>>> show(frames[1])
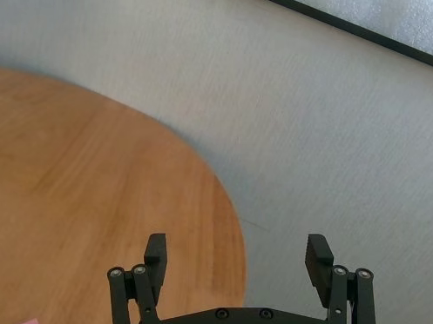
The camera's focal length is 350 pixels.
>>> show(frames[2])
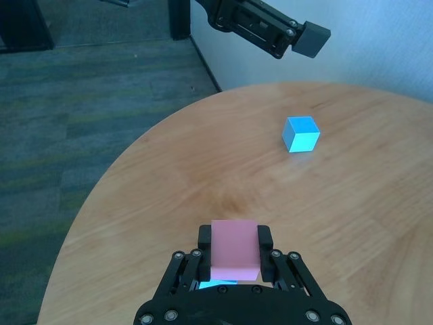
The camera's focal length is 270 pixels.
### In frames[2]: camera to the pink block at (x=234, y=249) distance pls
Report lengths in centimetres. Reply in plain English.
It's roughly 15.6 centimetres from the lens.

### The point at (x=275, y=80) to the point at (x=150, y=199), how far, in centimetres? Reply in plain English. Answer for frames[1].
Roughly 25.7 centimetres.

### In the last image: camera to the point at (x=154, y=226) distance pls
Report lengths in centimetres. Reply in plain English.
Somewhere near 24.9 centimetres.

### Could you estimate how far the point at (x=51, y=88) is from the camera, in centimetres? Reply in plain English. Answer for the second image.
It's 166.7 centimetres away.

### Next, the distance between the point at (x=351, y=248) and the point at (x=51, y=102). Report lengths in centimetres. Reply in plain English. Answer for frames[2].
178.6 centimetres

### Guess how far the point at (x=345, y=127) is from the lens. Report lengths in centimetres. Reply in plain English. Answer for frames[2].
Close to 35.8 centimetres.

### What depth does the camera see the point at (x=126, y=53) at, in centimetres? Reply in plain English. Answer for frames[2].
Around 201.1 centimetres.

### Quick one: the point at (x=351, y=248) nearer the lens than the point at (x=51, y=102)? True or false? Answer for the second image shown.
true

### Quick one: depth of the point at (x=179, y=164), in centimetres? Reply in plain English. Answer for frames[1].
Roughly 48.6 centimetres from the viewpoint.

